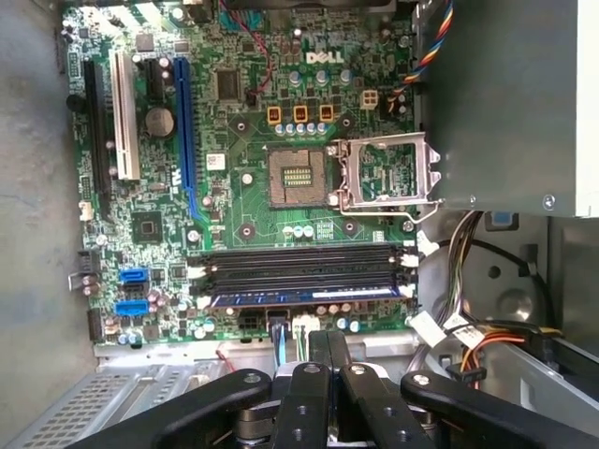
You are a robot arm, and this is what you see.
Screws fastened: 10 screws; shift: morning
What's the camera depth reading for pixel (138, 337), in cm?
Pixel (138, 337) sits 27.2 centimetres from the camera.

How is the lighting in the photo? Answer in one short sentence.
The scene is lit well enough to see the parts clearly.

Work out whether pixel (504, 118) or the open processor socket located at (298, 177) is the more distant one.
Depth comparison of pixel (504, 118) and the open processor socket located at (298, 177): the farther is the open processor socket located at (298, 177).

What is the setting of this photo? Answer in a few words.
Inside an open computer case

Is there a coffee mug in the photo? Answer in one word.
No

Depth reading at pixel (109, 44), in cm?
Measured from the camera, pixel (109, 44) is 25.7 centimetres away.

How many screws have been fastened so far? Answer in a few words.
10 screws

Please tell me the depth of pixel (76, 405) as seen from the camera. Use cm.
Relative to the camera, pixel (76, 405) sits at a depth of 23.2 centimetres.

